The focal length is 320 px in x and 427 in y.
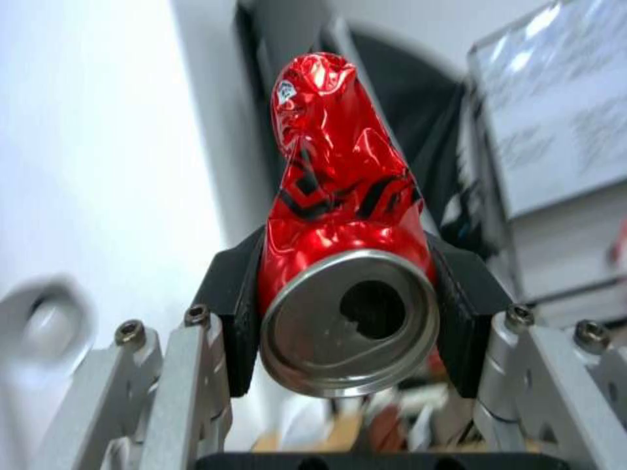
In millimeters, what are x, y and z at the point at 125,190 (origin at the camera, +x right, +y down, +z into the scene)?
(-450, -83, 755)

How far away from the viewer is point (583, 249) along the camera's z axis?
2.132 meters

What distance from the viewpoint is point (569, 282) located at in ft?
7.173

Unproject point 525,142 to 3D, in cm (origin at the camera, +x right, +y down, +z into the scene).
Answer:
(134.8, -44.9, 200.2)

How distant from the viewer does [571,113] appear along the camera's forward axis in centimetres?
191.3

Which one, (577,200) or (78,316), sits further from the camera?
(577,200)

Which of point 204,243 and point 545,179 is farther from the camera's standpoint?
point 545,179

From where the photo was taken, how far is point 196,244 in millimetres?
695

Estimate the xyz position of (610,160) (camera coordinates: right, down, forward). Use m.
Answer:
(1.764, -0.337, 1.862)

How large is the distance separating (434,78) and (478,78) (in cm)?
122.6

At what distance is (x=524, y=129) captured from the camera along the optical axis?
6.557ft

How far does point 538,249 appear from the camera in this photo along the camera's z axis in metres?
2.209

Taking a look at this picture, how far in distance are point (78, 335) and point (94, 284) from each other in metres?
0.369

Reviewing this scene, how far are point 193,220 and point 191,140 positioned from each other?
0.435ft

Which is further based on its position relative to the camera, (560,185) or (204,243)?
(560,185)

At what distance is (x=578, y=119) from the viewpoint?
6.246 ft

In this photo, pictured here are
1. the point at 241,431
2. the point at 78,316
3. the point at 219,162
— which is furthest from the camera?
the point at 219,162

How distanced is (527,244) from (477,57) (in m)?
1.033

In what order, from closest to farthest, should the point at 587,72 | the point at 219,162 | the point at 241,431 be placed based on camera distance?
the point at 241,431 < the point at 219,162 < the point at 587,72

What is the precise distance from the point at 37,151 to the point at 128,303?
0.428 metres

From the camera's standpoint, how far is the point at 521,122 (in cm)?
200.3

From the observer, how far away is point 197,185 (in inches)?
27.27

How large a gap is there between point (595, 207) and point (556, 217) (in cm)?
22.3
